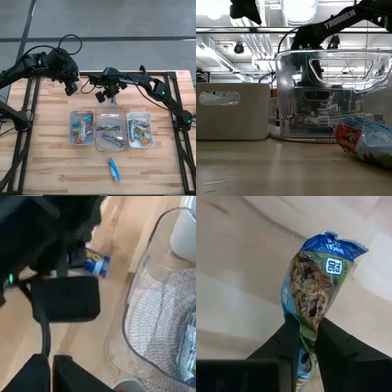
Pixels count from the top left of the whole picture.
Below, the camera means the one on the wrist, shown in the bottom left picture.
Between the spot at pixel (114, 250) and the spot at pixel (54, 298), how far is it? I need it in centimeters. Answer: about 18.3 cm
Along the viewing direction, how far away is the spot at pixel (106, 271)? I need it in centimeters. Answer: about 47.2 cm
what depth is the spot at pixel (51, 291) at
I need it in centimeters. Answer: about 32.5 cm
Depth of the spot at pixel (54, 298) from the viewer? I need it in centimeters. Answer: about 32.6 cm
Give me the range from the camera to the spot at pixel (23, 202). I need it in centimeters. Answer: about 20.2 cm
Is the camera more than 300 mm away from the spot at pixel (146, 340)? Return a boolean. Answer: true
